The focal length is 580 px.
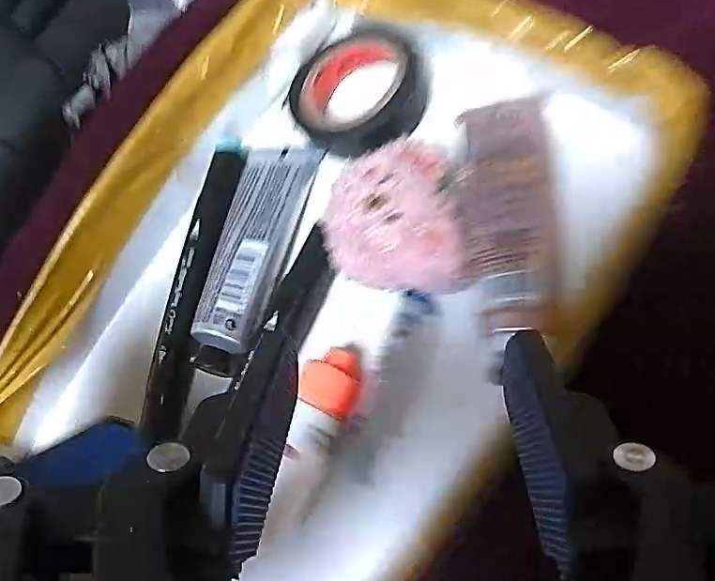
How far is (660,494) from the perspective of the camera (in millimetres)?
70

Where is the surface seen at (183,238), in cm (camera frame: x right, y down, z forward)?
(-7.7, -2.1, 24.8)

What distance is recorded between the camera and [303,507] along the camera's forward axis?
0.19 metres

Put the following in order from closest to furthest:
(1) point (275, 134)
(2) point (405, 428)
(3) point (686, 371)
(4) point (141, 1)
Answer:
1. (3) point (686, 371)
2. (2) point (405, 428)
3. (1) point (275, 134)
4. (4) point (141, 1)

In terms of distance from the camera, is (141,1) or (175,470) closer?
(175,470)

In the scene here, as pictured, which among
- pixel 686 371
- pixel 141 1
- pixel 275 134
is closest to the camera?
pixel 686 371

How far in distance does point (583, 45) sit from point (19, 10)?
3.421 feet

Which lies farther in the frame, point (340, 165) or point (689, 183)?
point (340, 165)

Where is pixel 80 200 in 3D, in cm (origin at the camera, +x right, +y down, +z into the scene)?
(-16.2, -4.7, 30.7)

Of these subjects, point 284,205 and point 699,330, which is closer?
point 699,330

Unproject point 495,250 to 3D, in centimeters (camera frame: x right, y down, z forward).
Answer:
(4.2, -1.2, 17.3)

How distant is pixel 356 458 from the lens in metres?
0.19

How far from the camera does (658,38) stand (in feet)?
0.63

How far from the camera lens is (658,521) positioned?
0.216 feet

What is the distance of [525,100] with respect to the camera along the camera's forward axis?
0.20 meters

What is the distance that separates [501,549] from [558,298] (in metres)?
0.08

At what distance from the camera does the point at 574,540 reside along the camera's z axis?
0.07 meters

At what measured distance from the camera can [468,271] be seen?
0.574 ft

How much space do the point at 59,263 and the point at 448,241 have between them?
0.16 m

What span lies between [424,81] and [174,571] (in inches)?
7.77

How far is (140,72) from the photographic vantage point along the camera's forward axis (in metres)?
0.33

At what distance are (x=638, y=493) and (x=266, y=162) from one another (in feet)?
0.67

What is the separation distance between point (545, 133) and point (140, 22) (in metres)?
0.97
